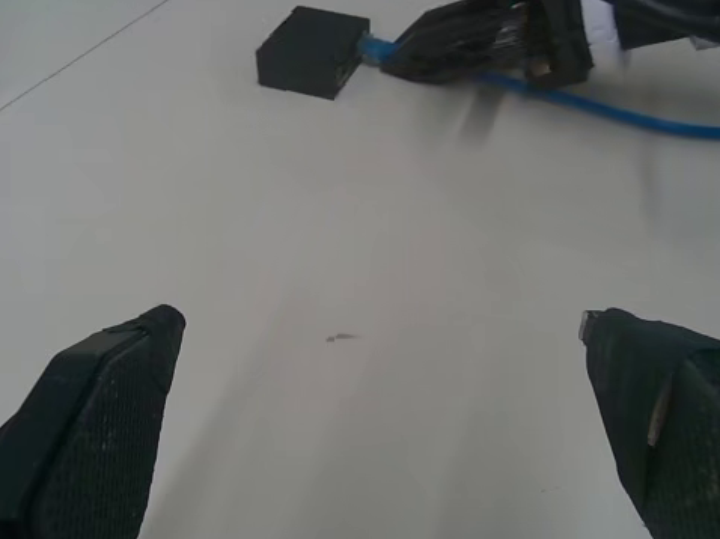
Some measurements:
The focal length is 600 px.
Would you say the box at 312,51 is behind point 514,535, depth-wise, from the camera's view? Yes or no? Yes
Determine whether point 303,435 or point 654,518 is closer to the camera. Point 654,518
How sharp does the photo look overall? Slightly soft and blurry.
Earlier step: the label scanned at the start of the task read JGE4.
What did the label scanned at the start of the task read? The label read JGE4.
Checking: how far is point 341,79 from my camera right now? About 305 mm
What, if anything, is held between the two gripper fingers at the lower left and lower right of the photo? Nothing is held between those two fingers.
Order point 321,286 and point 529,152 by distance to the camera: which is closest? Point 321,286
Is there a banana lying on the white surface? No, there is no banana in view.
